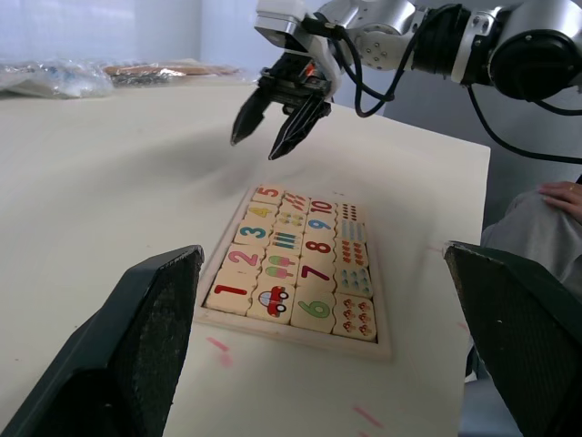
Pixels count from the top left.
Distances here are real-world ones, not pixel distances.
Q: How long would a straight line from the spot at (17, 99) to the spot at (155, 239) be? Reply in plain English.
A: Straight-line distance, the spot at (17, 99) to the spot at (155, 239): 0.386 meters.
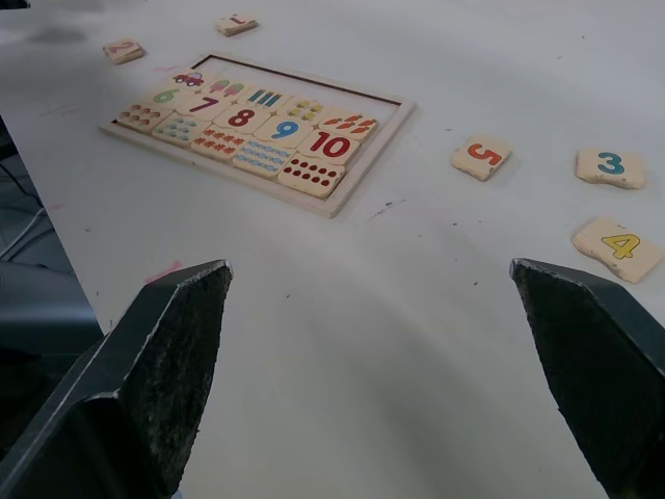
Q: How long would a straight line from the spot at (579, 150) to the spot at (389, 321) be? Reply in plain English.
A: Straight-line distance, the spot at (579, 150) to the spot at (389, 321): 0.179 meters.
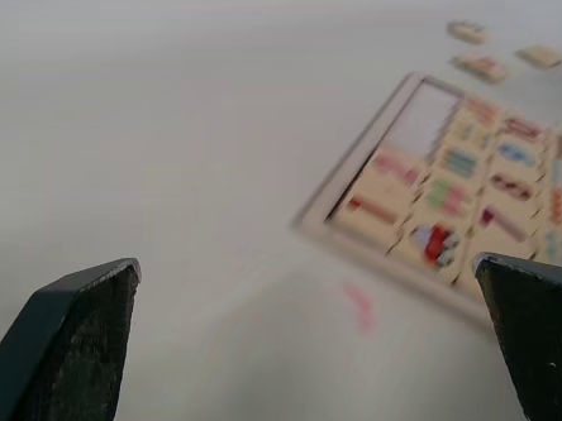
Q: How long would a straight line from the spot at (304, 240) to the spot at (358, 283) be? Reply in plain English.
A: Straight-line distance, the spot at (304, 240) to the spot at (358, 283): 0.027 meters.
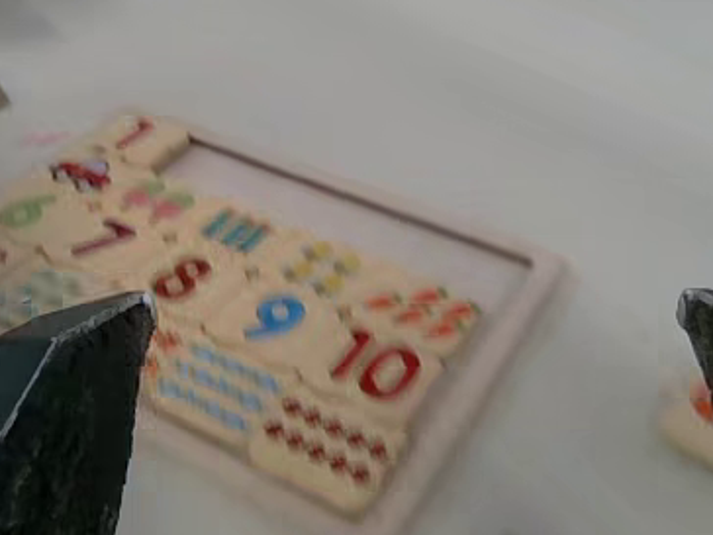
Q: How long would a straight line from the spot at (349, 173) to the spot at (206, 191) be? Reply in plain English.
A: Straight-line distance, the spot at (349, 173) to the spot at (206, 191): 0.055 meters.
